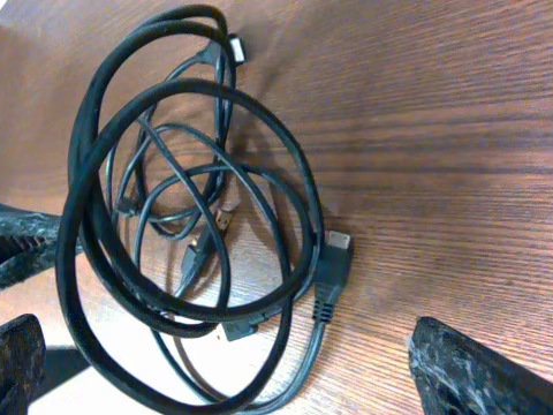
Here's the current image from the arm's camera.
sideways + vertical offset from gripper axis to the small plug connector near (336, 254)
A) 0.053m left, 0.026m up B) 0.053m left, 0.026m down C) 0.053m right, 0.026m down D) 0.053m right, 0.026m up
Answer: C) 0.053m right, 0.026m down
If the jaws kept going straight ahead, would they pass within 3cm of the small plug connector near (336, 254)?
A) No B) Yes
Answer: A) No
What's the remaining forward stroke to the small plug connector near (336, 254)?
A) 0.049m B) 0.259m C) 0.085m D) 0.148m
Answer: C) 0.085m
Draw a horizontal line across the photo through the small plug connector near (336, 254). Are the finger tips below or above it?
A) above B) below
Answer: B) below
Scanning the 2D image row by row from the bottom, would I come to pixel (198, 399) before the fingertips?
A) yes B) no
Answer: A) yes
